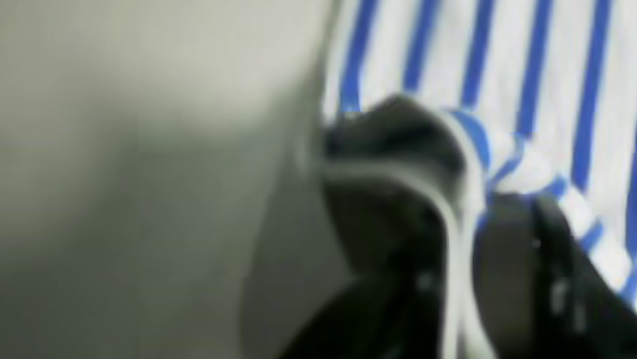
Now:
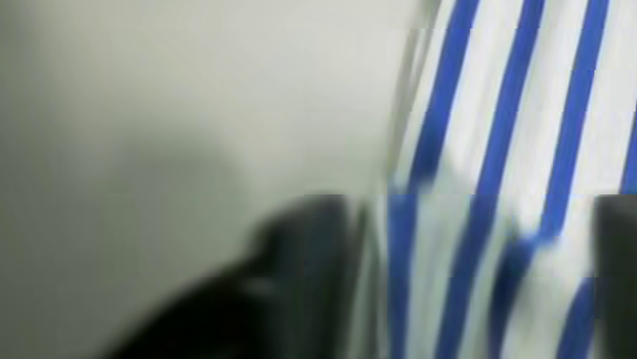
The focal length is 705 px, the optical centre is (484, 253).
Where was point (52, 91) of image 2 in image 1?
out of view
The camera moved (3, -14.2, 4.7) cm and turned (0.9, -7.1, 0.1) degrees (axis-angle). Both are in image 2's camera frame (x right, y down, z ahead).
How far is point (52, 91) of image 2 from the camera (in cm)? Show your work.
In image 1: out of view, so can't triangulate
Depth ≈ 18.7 cm
